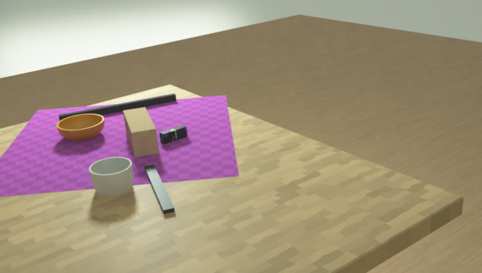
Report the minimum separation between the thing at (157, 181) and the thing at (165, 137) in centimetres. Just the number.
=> 9.6
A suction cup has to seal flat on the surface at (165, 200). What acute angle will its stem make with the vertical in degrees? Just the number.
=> 0
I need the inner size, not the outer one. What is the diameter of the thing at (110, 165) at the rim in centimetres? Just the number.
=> 5.9
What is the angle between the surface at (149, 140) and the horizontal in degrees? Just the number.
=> 90
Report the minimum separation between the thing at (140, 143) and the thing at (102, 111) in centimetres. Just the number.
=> 13.0
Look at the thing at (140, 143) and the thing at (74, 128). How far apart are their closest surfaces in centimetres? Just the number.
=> 3.9
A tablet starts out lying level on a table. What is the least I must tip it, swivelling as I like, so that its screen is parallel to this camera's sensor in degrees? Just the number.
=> 68
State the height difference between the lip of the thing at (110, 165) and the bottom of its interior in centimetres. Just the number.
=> 3.1
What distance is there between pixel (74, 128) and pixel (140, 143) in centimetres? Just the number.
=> 20.7
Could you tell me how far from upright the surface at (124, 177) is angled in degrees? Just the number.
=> 4
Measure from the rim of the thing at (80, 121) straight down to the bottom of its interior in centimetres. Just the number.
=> 2.3
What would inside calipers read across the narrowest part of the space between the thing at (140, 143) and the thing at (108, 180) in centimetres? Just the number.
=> 7.7
